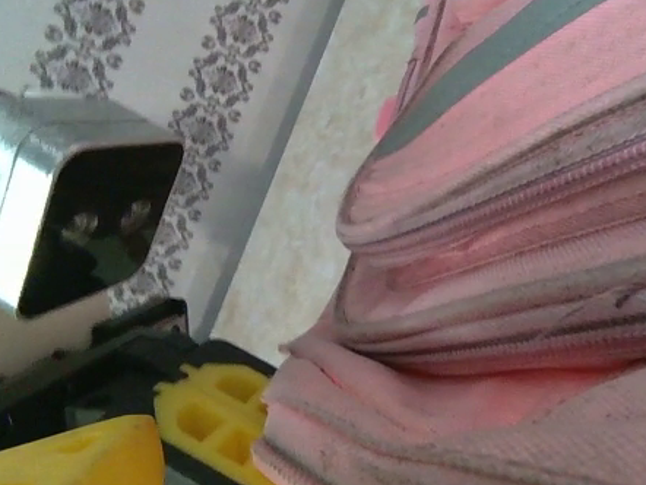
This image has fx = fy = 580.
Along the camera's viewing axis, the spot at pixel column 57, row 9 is 55.2 centimeters out.
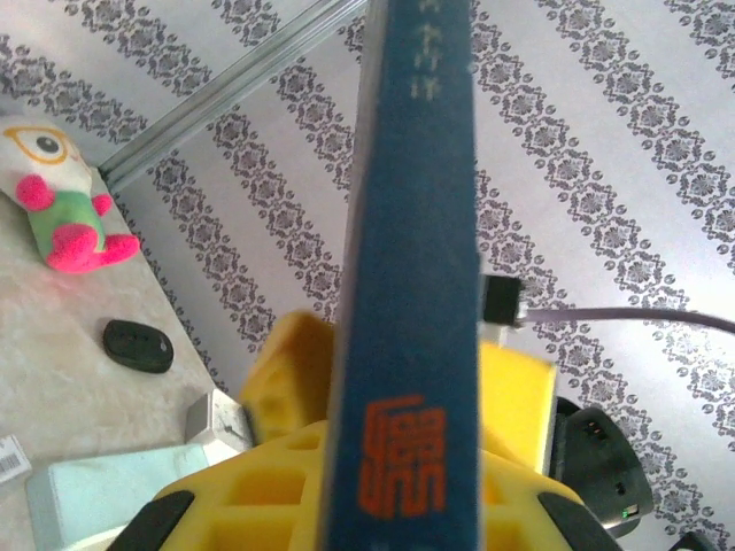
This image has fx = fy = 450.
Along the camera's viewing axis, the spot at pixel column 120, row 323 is 53.1 centimeters out.
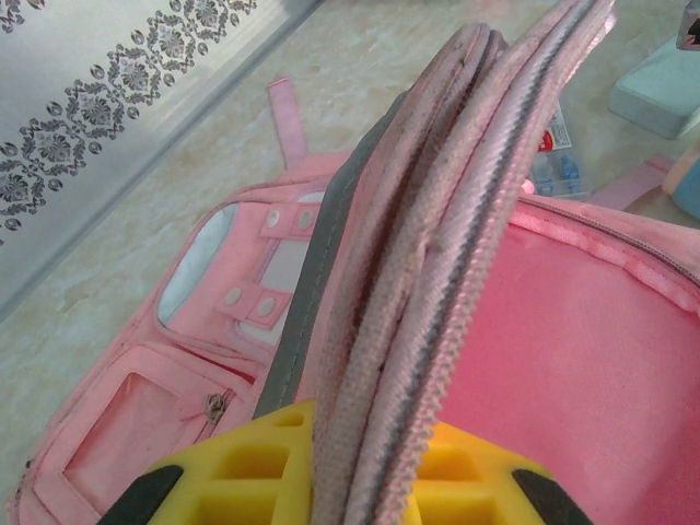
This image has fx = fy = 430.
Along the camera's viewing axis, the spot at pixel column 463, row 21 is 48.6 centimeters out.
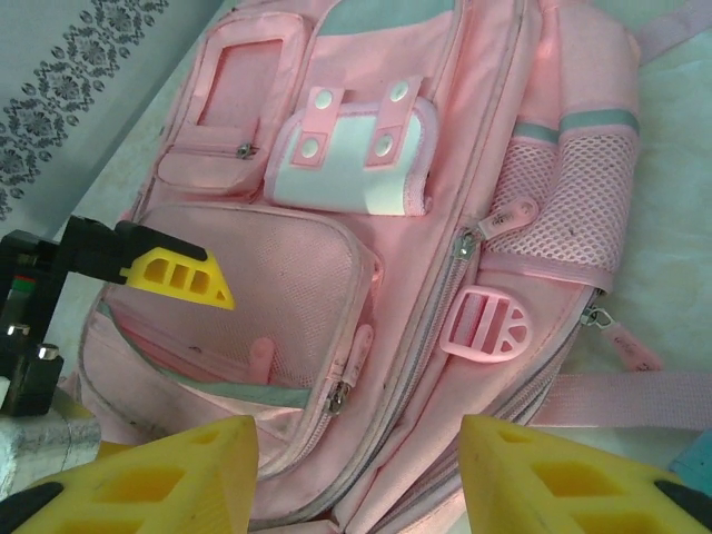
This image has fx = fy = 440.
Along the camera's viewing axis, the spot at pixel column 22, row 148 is 55.5 centimeters out.
